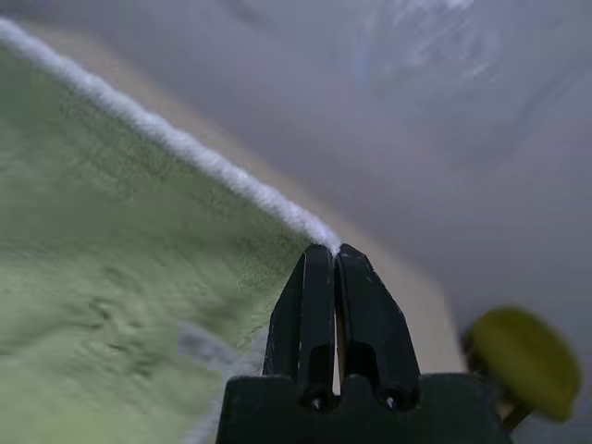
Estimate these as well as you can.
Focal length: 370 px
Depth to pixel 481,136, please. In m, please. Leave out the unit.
1.07

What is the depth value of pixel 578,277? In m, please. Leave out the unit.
1.12

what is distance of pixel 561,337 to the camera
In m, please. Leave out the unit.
1.20

